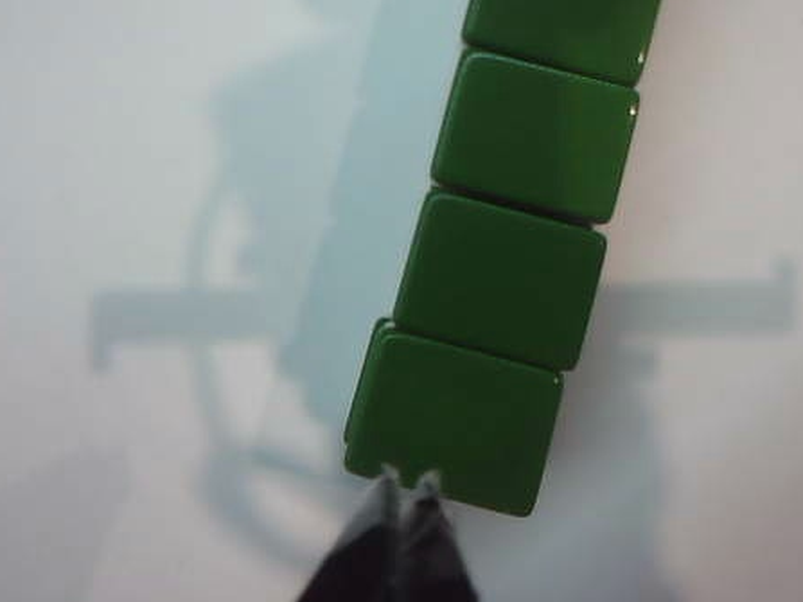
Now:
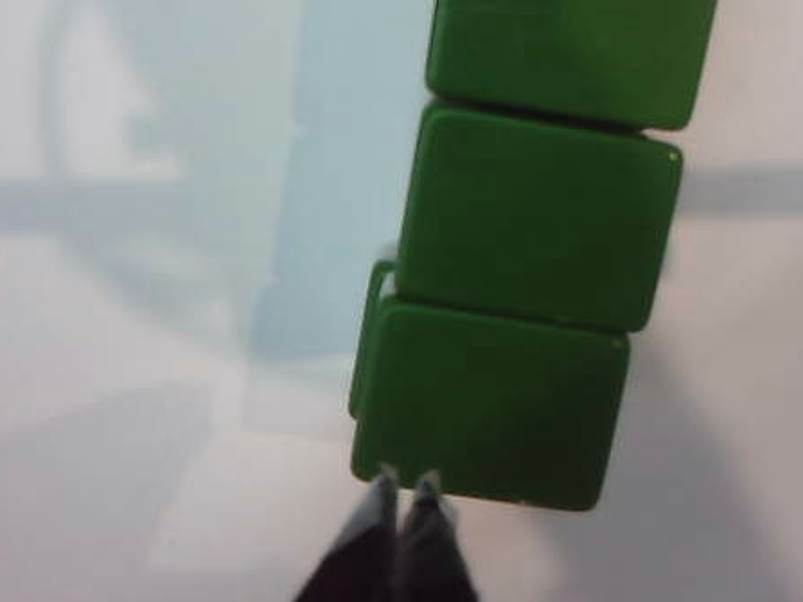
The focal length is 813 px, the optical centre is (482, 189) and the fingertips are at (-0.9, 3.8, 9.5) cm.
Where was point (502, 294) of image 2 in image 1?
[472, 332]
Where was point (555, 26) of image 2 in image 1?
[524, 143]
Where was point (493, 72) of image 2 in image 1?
[479, 170]
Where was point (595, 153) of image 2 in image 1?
[546, 233]
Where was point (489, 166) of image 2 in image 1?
[470, 235]
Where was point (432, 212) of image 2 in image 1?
[426, 266]
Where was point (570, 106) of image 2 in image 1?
[530, 199]
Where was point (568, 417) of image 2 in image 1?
[515, 435]
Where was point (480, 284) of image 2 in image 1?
[457, 323]
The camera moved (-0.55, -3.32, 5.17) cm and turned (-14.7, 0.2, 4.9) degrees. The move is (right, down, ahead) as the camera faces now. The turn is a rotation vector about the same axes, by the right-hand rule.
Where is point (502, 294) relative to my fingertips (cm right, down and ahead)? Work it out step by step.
In image 1: (472, 332)
Lens distortion: small
Corrected for the turn = (472, 332) rotated by (14.7, -0.2, -4.9) degrees = (472, 123)
Parallax in y = 123 − 294 = -171 px
Pixels from centre = 123 − 189 = -66 px
Depth = (focal length × move down − pixels from centre × move ahead) / parallax = (813 × (-3.32) − (-66) × 5.17) / (-171) = (-2699.16 − (-341.22)) / (-171) = -2357.94 / (-171) = 13.8 cm
Right of the camera = (x − centre x) × depth / focal length = (502 − 482) × 13.8 / 813 = 0.3 cm
Down from the camera = (y − centre y) × depth / focal length = (294 − 189) × 13.8 / 813 = 1.8 cm
From the fingertips = (right, down, depth) − fingertips = (0.3, 1.8, 13.8) − (-0.9, 3.8, 9.5) = (1.2, -2.0, 4.3) cm
Between the fingers? no
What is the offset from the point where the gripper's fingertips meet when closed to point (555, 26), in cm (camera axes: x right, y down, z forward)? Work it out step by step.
In image 1: (524, 143)
Lens distortion: small
Corrected for the turn = (524, 143) rotated by (14.7, -0.2, -4.9) degrees = (510, -77)
Parallax in y = -77 − 26 = -103 px
Pixels from centre = -77 − 189 = -266 px
Depth = (focal length × move down − pixels from centre × move ahead) / parallax = (813 × (-3.32) − (-266) × 5.17) / (-103) = (-2699.16 − (-1375.22)) / (-103) = -1323.94 / (-103) = 12.9 cm
Right of the camera = (x − centre x) × depth / focal length = (555 − 482) × 12.9 / 813 = 1.2 cm
Down from the camera = (y − centre y) × depth / focal length = (26 − 189) × 12.9 / 813 = -2.6 cm
From the fingertips = (right, down, depth) − fingertips = (1.2, -2.6, 12.9) − (-0.9, 3.8, 9.5) = (2.1, -6.4, 3.4) cm
Between the fingers? no
